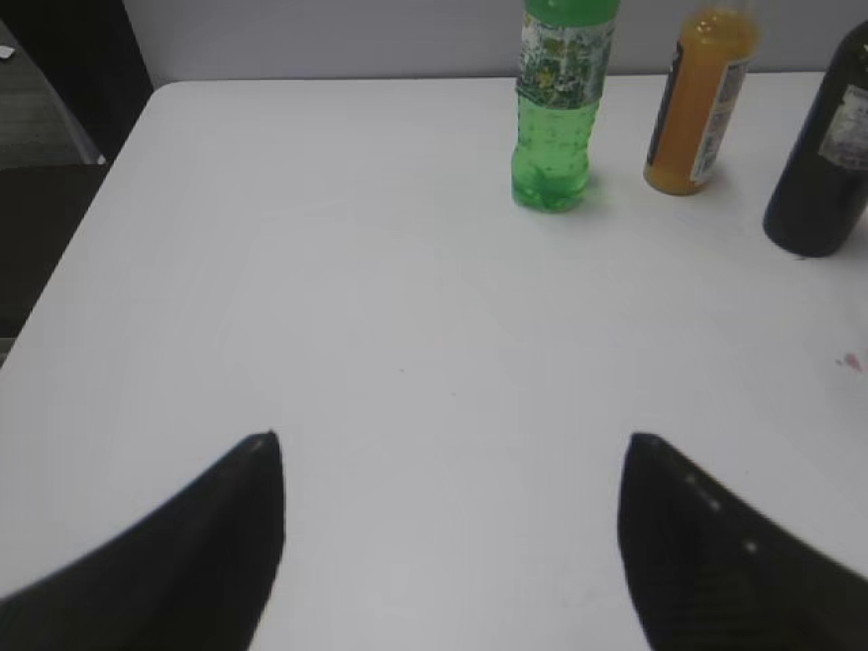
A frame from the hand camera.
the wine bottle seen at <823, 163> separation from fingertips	36.7 centimetres.
